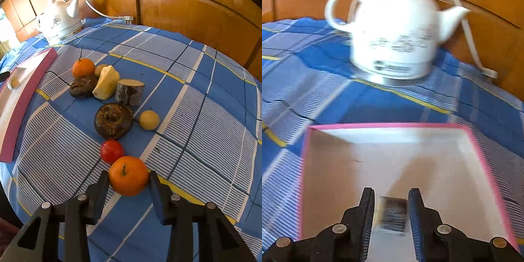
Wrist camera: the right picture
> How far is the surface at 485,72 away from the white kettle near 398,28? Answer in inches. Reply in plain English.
My estimate is 10.4 inches.
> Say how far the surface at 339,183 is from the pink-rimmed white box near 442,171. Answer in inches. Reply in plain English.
Roughly 4.4 inches.
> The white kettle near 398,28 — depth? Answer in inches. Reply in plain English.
Depth: 9.1 inches.
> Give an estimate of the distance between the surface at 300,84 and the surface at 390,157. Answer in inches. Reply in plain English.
About 7.2 inches apart.
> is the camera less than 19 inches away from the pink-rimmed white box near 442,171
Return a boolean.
true
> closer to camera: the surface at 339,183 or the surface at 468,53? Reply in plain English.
I'd say the surface at 339,183.
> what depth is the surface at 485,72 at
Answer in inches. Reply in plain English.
About 15.3 inches.
